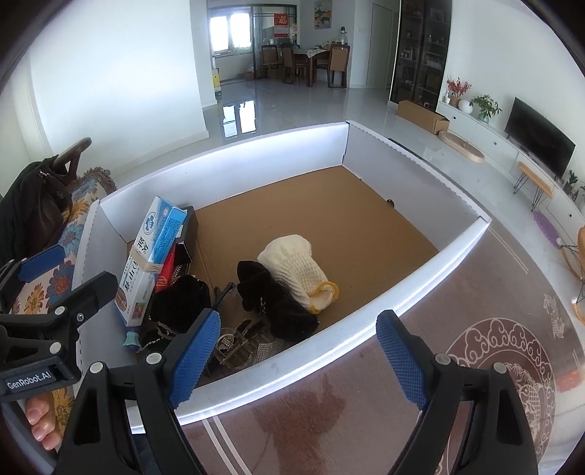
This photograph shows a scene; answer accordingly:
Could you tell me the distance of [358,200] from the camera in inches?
14.96

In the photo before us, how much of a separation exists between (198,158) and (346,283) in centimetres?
29.2

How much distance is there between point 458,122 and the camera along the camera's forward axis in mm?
1870

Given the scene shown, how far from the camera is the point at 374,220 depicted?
1.150 ft

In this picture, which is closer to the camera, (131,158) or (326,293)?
(326,293)

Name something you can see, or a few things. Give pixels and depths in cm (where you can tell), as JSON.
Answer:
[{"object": "blue-and-white ointment carton", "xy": [146, 263], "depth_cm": 20.7}, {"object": "black fuzzy pouch", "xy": [181, 303], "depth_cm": 22.0}, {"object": "white-walled cardboard box", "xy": [227, 161], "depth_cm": 34.3}, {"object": "patterned rug", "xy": [486, 342]}]

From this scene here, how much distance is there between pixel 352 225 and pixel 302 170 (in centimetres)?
16.5

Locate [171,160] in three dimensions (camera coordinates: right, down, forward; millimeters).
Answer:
(-974, -717, 1467)

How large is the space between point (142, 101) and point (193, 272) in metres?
1.753

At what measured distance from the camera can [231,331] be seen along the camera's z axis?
0.774ft

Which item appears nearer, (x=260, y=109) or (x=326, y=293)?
(x=326, y=293)

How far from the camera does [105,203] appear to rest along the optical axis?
258 millimetres

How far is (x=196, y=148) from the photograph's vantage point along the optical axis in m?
1.564

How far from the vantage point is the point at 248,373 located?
13.4cm

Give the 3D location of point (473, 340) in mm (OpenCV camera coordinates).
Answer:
(252, 126, 226)

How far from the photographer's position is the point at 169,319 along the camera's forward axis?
21.0 cm

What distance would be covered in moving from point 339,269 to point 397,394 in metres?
0.178
